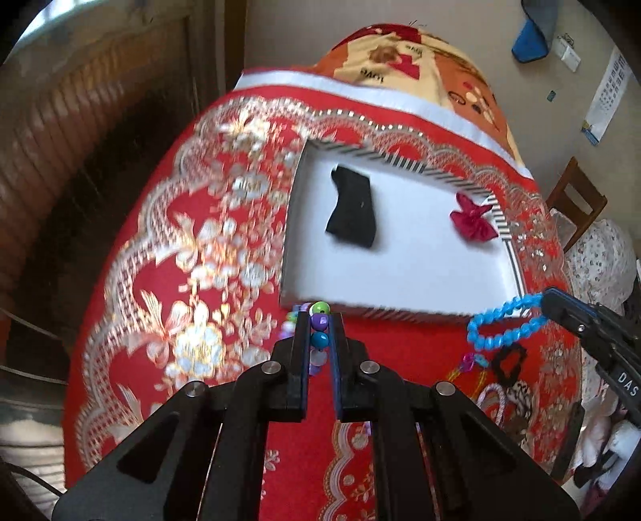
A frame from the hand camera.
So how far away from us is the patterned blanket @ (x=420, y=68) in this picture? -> 15.7 inches.
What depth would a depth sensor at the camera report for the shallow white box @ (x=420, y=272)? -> About 11.1 inches from the camera.
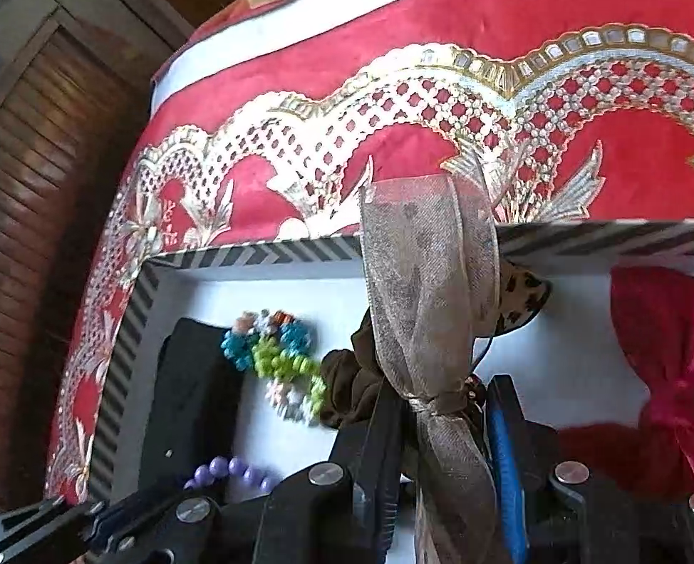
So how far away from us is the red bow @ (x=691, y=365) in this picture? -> 3.8 inches.
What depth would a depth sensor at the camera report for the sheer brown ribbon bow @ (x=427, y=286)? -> About 4.0 inches from the camera.
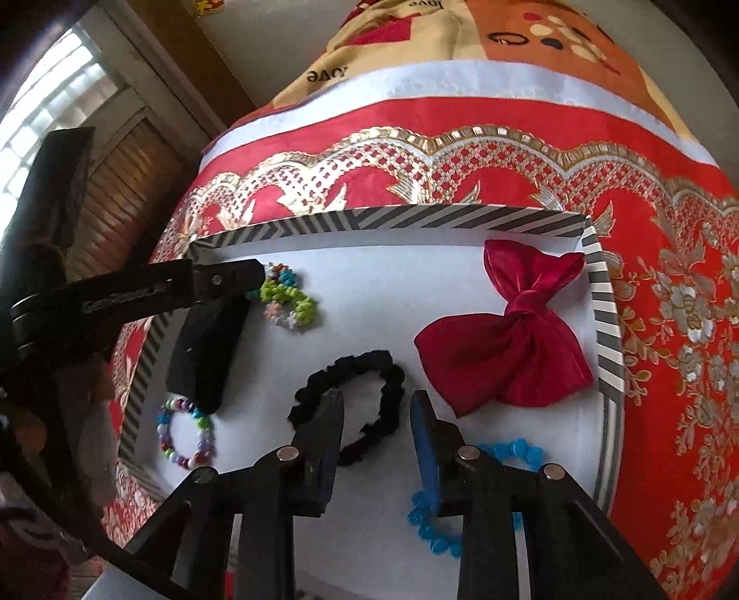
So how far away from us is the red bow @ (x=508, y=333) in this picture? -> 4.9 inches.
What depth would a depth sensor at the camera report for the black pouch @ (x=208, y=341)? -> About 7.2 inches from the camera.
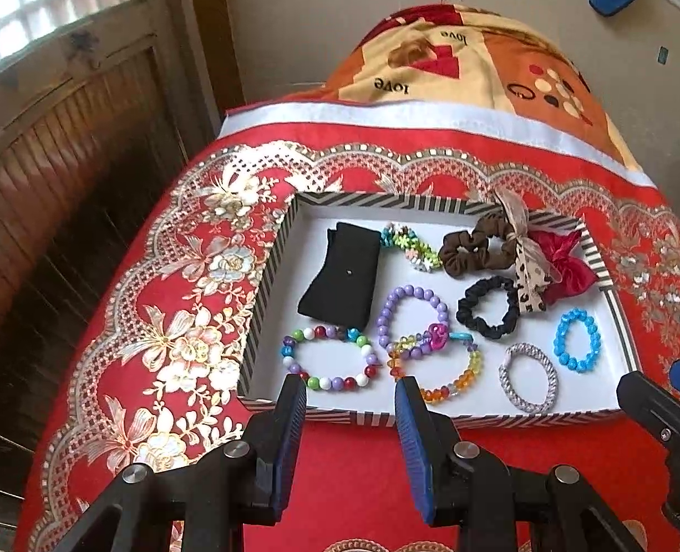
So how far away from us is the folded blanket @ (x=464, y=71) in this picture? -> 17.8 inches.
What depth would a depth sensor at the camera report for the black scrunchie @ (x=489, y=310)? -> About 11.5 inches from the camera.
